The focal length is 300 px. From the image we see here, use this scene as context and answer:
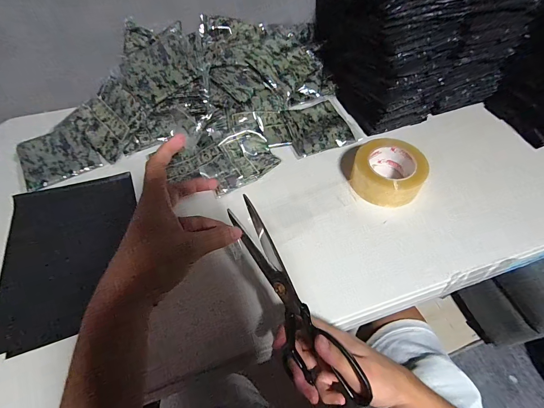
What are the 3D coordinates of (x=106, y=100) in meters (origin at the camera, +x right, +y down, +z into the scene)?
(-0.312, -0.196, 0.566)

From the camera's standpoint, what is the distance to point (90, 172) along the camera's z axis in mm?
546

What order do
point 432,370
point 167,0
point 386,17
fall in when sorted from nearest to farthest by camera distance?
point 386,17
point 432,370
point 167,0

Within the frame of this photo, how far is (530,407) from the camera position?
94.1 centimetres

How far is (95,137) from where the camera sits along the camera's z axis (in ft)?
1.849

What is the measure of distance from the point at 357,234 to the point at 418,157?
170 millimetres

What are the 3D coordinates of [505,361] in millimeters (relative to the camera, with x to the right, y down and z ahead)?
(789, 532, 1012)

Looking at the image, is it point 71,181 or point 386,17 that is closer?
point 386,17

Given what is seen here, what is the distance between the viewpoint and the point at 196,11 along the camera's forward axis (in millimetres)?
605

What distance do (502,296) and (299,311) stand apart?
0.912 metres

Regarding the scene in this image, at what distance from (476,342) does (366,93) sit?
1.006 meters

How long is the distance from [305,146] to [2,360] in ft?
1.761

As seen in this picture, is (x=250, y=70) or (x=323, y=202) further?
(x=250, y=70)

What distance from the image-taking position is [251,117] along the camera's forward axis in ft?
1.936

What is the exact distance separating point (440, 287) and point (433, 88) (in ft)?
1.237

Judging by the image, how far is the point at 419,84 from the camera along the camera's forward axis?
1.820 ft

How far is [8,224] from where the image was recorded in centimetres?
47.9

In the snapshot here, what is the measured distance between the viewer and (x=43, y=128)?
0.602 m

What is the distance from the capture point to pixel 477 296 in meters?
1.010

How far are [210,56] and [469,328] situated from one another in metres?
1.218

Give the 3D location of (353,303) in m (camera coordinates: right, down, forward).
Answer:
(0.128, 0.157, 0.472)

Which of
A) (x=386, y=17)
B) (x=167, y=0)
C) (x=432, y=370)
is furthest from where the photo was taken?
(x=167, y=0)
